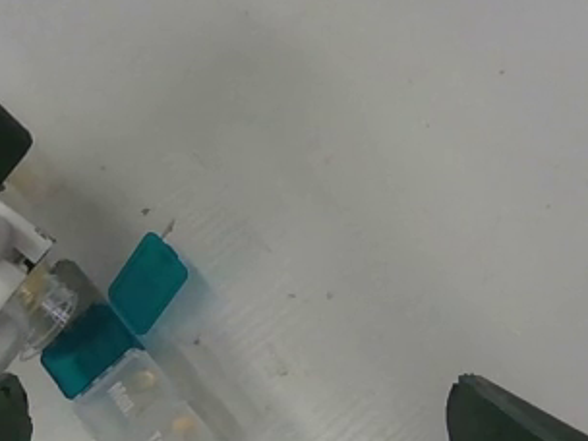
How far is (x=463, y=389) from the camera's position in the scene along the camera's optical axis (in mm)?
142

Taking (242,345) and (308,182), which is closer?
(242,345)

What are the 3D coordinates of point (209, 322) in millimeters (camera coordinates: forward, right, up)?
(337, -38, -46)

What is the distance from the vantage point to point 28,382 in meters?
0.341

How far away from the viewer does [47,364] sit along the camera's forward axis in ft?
1.048

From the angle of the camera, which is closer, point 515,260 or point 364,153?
point 515,260

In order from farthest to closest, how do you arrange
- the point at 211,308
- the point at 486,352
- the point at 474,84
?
the point at 474,84, the point at 211,308, the point at 486,352

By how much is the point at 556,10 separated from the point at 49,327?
276mm

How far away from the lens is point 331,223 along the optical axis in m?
0.347

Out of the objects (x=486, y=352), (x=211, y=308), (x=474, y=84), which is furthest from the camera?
(x=474, y=84)

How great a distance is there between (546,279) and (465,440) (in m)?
0.197

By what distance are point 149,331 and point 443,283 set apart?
133 millimetres

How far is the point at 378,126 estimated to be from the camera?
36.2cm

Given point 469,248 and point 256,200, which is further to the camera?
point 256,200

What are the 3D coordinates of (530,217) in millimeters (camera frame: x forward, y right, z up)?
(332, 101, 0)

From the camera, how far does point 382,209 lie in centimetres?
34.5

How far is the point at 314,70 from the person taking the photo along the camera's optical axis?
38.1 cm

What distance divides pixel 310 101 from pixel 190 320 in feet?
0.397

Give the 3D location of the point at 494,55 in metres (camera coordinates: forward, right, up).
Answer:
(0.367, 0.093, 0.076)

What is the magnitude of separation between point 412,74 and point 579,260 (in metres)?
0.117

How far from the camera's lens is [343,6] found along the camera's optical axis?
1.289 feet

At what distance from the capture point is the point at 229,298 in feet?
1.116

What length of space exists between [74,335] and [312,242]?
0.114 m
